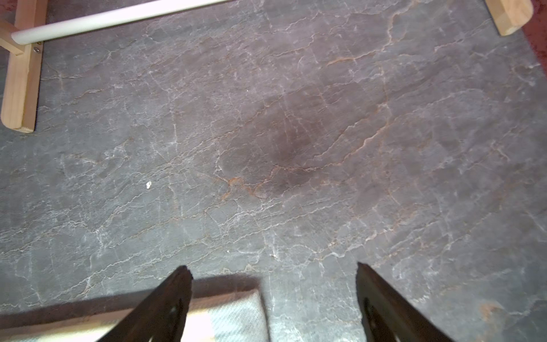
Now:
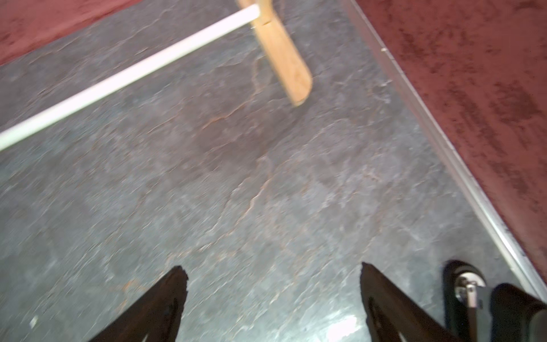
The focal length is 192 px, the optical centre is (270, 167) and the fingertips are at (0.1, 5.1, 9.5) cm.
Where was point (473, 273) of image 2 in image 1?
out of view
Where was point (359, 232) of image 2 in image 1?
[474, 203]
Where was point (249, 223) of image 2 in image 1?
[359, 160]
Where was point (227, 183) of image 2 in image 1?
[343, 118]
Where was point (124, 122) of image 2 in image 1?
[257, 41]
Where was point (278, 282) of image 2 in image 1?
[377, 223]
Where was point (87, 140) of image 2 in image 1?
[222, 49]
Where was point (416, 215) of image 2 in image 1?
[545, 206]
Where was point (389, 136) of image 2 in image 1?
[527, 119]
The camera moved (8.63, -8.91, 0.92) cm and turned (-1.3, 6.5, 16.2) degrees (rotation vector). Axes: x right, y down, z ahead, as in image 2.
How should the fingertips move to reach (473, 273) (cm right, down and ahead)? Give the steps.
Match in image 1: out of view, so can't triangulate
Estimated depth: about 18.5 cm
Right of the camera: about 19.6 cm
Down from the camera: about 9.6 cm
Offset = (right, down, depth) - fingertips = (19.6, 9.6, 18.5) - (0.1, 5.1, 9.5) = (19.5, 4.5, 9.0) cm
If I closed now, would that point be between the fingertips? no
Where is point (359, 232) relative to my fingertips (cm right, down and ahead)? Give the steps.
Match in image 1: (474, 203)
Lens distortion: small
Corrected for the turn = (474, 203) rotated by (1.3, -6.5, -16.2) degrees = (434, 146)
Parallax in y = 146 - 232 = -86 px
Pixels from centre = 146 - 167 = -21 px
Depth = (focal length * move down - pixels from centre * move ahead) / parallax = (192 * (-8.91) - (-21) * 0.92) / (-86) = (-1710.72 - (-19.32)) / (-86) = -1691.4 / (-86) = 19.7 cm
Right of the camera: about 9.2 cm
Down from the camera: about 6.2 cm
Offset = (right, down, depth) - fingertips = (9.2, 6.2, 19.7) - (0.1, 5.1, 9.5) = (9.1, 1.1, 10.2) cm
If I closed now, would that point be between the fingertips? no
